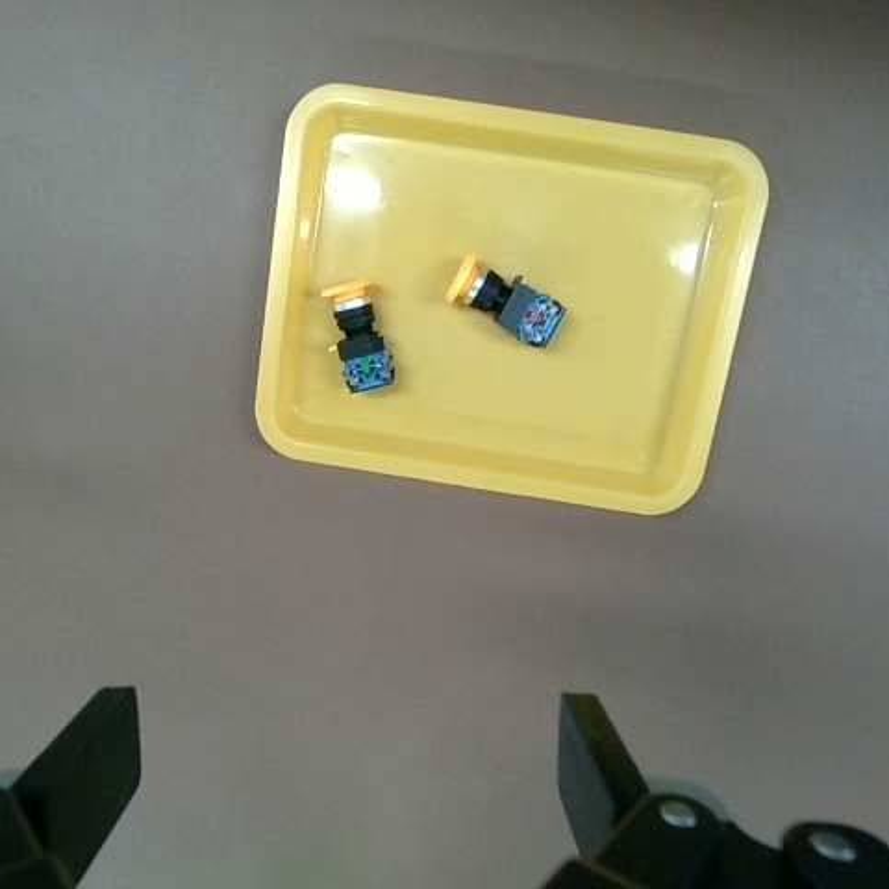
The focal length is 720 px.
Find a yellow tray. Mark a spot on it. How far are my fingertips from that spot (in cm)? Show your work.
Where the fingertips would meet: pixel (355, 708), depth ≈ 16.4 cm
Yellow tray: pixel (623, 221), depth ≈ 51.9 cm
Forward = object depth − fingertip depth = 51.9 − 16.4 = 35.5 cm
Right of the fingertips ≈ 17.1 cm
Down from the fingertips ≈ -22.4 cm
Distance = √(forward² + right² + down²) = √(35.5² + 17.1² + (-22.4)²) = 45.3 cm
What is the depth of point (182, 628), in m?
0.60
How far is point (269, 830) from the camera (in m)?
0.63
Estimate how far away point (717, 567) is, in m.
0.56
